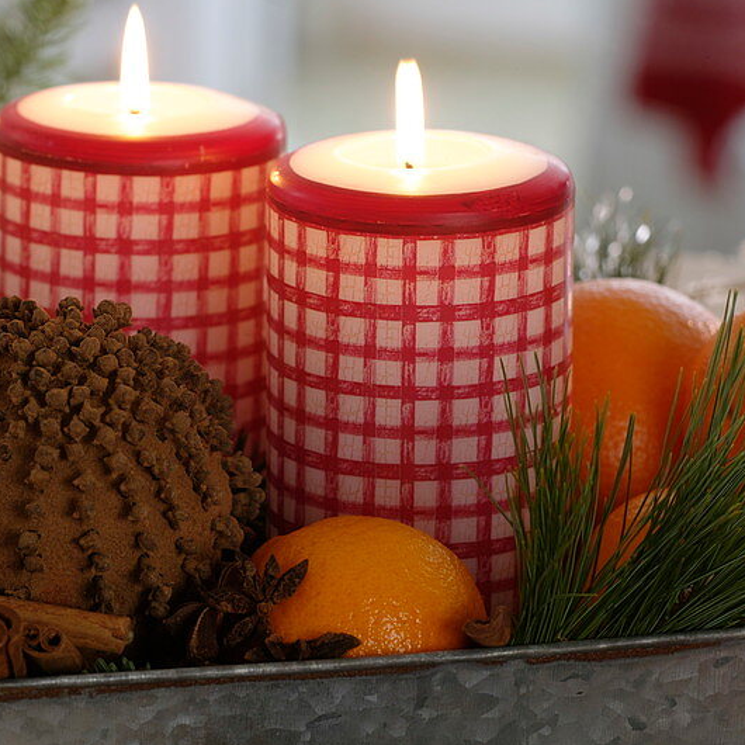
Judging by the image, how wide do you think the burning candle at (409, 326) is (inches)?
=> around 2.7 in
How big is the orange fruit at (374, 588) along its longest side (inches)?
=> around 2.1 in
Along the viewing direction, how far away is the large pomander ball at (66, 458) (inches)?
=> around 24.5 in
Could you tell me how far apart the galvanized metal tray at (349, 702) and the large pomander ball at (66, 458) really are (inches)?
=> around 3.2 in
